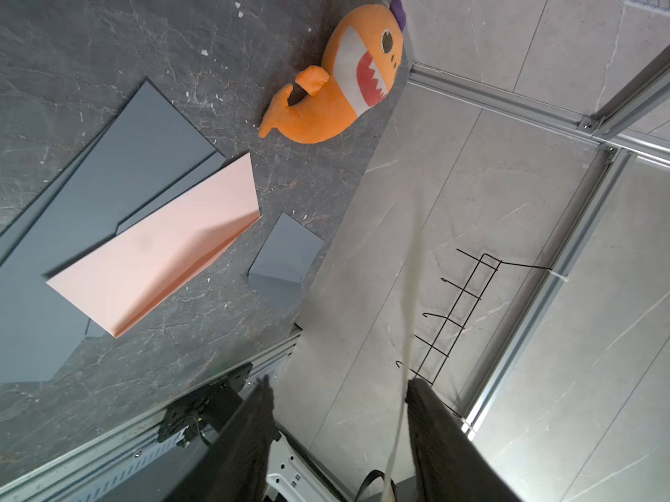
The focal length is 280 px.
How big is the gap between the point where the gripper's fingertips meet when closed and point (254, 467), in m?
0.035

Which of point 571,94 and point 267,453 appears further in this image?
point 571,94

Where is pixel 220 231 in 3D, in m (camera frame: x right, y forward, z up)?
(-0.151, 0.375, 0.025)

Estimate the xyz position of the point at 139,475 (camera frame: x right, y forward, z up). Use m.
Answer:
(-0.323, 0.485, -0.348)

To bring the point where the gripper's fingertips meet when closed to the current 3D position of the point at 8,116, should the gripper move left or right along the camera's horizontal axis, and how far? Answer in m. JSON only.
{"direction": "left", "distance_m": 0.207}

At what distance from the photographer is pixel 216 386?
55.1 centimetres

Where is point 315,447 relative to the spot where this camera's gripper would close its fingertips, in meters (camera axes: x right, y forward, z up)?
(-0.058, 0.746, -0.490)

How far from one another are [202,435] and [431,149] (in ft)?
2.583

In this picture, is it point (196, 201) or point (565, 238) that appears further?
point (565, 238)

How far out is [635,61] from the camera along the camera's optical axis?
39.9 cm

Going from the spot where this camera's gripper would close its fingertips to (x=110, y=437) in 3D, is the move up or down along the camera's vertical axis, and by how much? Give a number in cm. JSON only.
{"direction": "down", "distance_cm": 18.7}

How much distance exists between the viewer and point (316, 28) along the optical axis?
1.143 feet

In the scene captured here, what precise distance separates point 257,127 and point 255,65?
6.4cm

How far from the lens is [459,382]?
2.260 ft

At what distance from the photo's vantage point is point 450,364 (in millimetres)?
697

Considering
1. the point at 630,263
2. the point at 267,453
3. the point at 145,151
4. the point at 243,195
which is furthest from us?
the point at 630,263

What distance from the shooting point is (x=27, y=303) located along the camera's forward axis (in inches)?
9.23

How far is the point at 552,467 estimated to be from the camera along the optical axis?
2.005 feet

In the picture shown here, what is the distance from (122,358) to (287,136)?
326 millimetres

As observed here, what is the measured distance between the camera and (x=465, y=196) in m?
0.688

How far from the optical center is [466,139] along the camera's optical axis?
68.7cm

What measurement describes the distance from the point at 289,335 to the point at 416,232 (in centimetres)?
43.8

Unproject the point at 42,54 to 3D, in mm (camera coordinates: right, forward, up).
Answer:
(-184, 175, 116)

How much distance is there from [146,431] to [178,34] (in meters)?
0.507

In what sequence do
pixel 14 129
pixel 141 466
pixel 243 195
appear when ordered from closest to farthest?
pixel 14 129, pixel 243 195, pixel 141 466

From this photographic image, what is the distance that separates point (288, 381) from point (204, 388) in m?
0.393

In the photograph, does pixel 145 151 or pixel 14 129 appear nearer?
pixel 14 129
